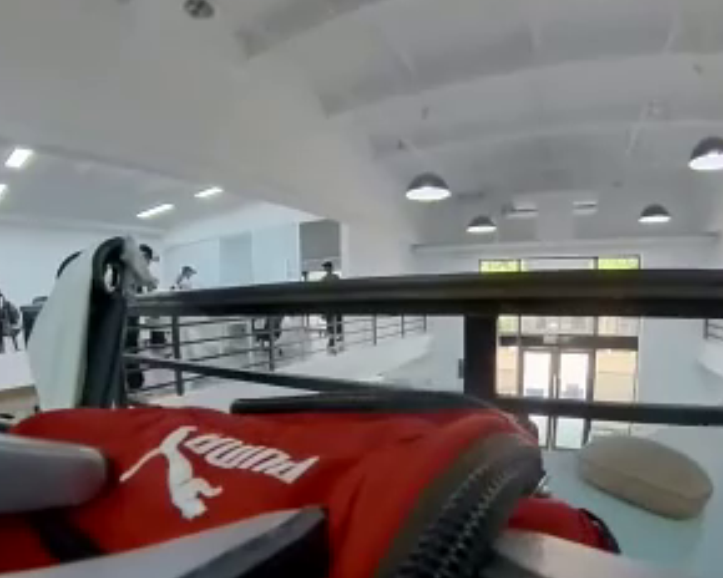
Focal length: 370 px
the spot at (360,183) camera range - 599.0 cm
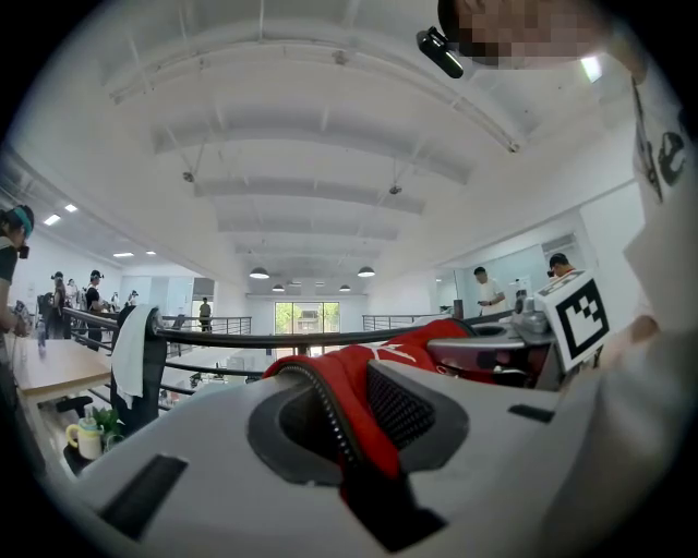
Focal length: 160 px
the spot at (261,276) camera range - 405.2 cm
